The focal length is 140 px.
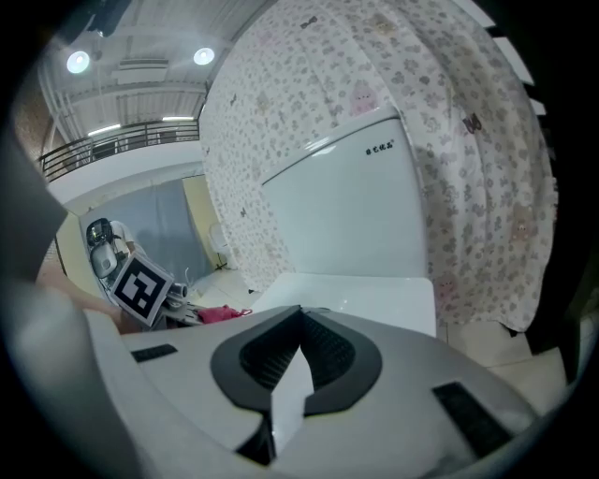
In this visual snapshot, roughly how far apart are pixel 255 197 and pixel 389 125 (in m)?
0.766

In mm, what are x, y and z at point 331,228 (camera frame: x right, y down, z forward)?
(67, -19, 303)

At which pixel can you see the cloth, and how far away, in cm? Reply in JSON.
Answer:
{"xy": [220, 314], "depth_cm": 16.9}

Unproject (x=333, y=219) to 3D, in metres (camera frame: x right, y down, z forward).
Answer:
(0.069, -0.038, 0.291)

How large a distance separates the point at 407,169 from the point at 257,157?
0.701 meters

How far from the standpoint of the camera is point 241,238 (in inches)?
43.63

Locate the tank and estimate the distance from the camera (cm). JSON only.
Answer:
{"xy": [346, 216], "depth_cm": 27.2}

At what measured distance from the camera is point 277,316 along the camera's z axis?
88mm

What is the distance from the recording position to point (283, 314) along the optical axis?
0.300 feet

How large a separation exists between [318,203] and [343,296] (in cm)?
19.3

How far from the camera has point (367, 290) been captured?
0.725ft

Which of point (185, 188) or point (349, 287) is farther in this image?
point (185, 188)

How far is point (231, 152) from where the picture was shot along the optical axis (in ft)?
2.587

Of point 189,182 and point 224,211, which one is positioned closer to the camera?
point 224,211

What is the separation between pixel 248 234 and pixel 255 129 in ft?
2.257

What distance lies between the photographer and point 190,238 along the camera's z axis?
78.74 inches

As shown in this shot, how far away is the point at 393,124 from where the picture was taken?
0.533 ft

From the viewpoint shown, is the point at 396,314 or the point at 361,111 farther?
the point at 361,111

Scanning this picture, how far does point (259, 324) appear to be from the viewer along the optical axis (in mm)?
77
